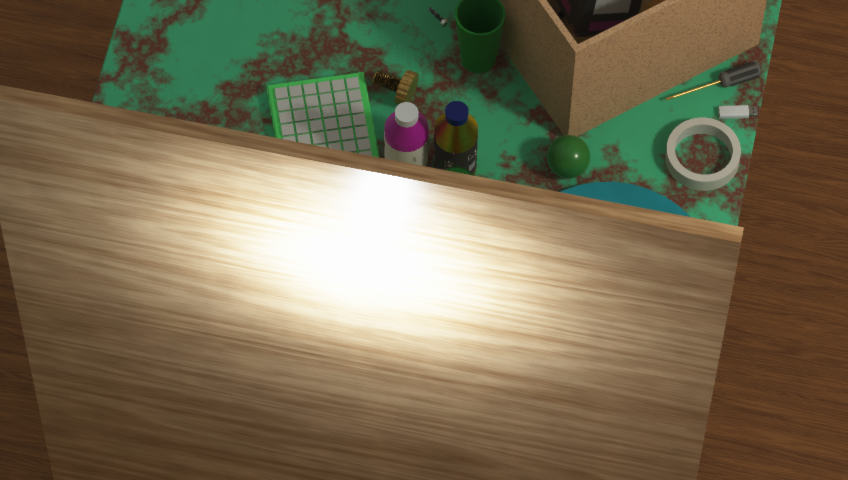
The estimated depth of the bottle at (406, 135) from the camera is 4.3 m.
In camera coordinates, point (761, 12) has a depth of 4.5 m.
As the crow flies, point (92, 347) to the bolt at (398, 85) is 0.5 m.
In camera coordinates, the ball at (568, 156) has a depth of 4.4 m.
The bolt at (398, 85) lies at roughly 4.5 m from the camera.
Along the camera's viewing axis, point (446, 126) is 4.3 m out.
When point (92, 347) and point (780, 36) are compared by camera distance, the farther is point (780, 36).
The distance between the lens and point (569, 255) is 3.9 m.
